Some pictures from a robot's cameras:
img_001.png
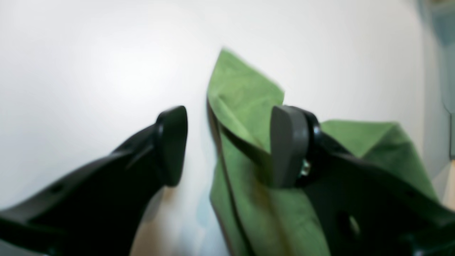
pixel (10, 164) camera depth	12.2 cm
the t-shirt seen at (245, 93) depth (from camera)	18.2 cm
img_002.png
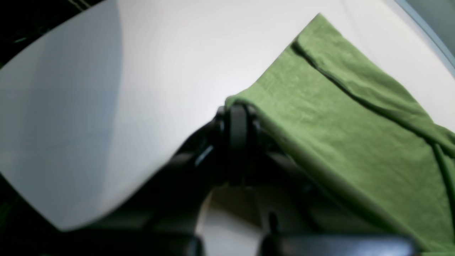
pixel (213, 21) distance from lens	27.6 cm
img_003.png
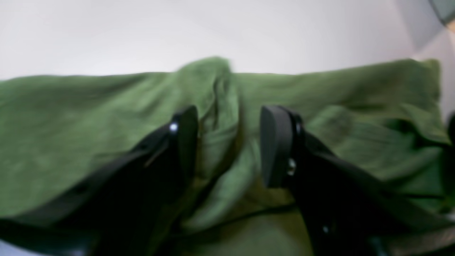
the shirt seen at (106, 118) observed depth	12.6 cm
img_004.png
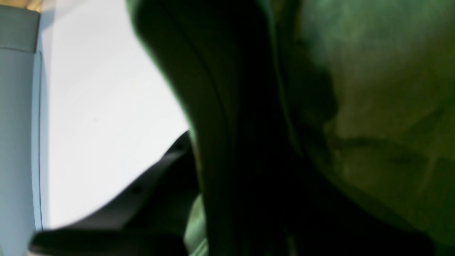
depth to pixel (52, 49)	28.4 cm
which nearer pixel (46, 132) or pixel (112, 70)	Pixel (112, 70)
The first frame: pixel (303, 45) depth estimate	24.6 cm
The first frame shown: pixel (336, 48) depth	27.3 cm
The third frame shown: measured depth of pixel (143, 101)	13.2 cm
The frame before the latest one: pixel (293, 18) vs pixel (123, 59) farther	Pixel (293, 18)
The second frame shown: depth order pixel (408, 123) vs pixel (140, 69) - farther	Pixel (408, 123)
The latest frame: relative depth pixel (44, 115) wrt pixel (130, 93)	13.1 cm
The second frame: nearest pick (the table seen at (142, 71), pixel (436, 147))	The table seen at (142, 71)
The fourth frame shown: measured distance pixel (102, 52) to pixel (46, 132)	21.3 cm
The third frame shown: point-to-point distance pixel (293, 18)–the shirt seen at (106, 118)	20.6 cm
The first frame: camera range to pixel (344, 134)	24.7 cm
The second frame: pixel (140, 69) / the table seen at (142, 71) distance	0.3 cm
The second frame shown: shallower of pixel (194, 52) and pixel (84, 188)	Pixel (84, 188)
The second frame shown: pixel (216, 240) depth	17.8 cm
